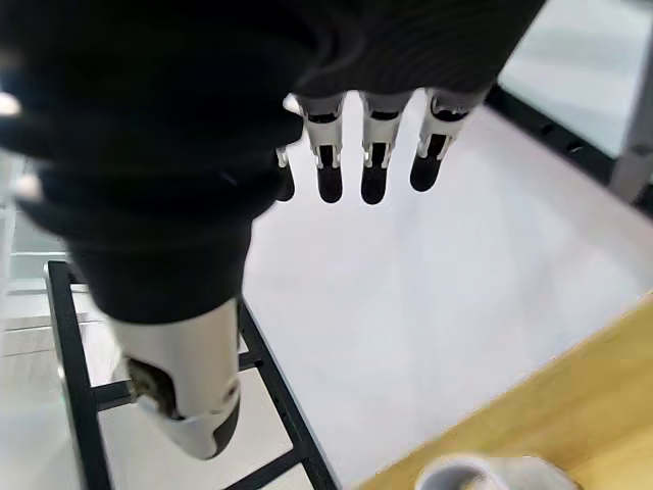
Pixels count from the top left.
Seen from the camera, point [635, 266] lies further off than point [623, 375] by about 4 centimetres.
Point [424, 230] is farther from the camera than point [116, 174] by 38 centimetres.
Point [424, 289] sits 42 centimetres from the camera.
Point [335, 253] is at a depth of 53 centimetres.
